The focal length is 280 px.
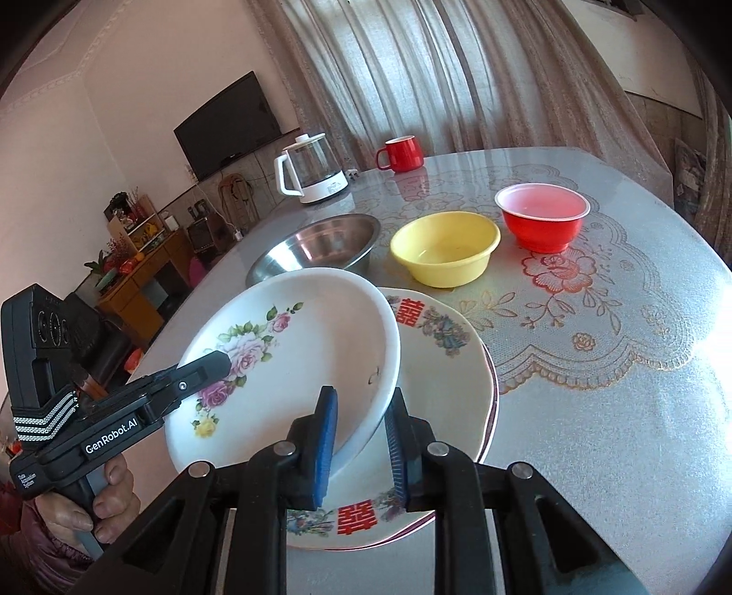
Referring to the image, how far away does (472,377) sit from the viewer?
5.93 inches

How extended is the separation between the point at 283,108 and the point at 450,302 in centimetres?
207.2

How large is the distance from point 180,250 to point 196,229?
14.60 inches

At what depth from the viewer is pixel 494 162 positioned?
53.7 cm

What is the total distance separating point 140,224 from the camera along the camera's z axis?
231.0 cm

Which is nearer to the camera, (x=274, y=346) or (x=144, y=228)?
(x=274, y=346)

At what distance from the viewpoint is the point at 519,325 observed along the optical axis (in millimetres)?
209

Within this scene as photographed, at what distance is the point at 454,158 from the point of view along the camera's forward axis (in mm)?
628

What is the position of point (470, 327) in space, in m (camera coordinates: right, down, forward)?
(0.071, 0.005, 0.171)

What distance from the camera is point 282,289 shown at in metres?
0.19

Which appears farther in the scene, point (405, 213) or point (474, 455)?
point (405, 213)

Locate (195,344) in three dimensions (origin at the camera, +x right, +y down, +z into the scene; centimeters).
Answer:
(-11.8, 1.8, 17.8)

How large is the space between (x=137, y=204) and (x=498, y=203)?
11.648ft

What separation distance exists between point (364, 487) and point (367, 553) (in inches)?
1.89

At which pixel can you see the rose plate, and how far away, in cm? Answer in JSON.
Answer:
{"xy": [293, 362], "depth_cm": 17.1}

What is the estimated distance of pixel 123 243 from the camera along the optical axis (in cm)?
206.2

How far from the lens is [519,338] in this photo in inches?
7.89

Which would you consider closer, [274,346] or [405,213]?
[274,346]
